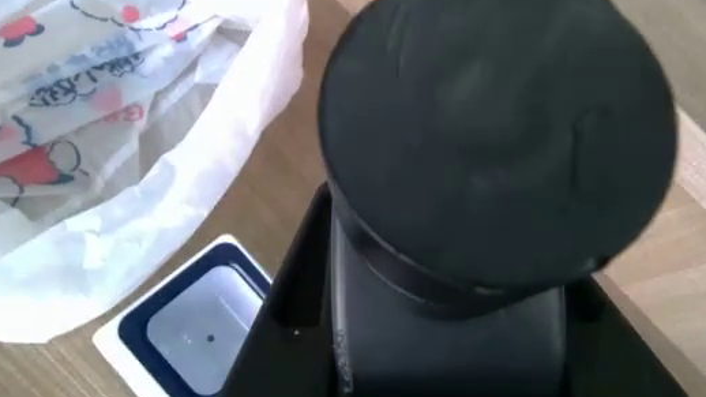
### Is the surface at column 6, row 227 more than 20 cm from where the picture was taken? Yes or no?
Yes

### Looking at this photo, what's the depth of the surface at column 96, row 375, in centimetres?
31.4 cm

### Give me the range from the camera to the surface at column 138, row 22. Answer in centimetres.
39.4 cm

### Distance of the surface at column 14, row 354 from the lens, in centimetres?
30.7 cm

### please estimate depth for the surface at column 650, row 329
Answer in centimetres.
46.6 cm

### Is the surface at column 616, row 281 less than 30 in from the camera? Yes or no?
Yes

